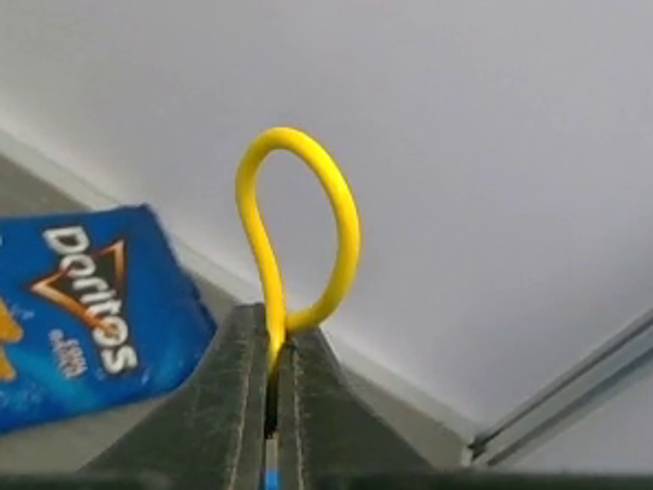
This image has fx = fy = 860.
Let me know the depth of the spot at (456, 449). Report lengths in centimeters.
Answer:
Roughly 81.7 centimetres
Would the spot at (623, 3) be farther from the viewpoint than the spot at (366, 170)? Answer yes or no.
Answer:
No
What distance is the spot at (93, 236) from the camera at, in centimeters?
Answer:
Roughly 68.8 centimetres
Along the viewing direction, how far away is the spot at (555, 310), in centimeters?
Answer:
Roughly 74.7 centimetres
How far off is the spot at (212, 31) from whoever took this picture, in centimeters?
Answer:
Roughly 65.8 centimetres
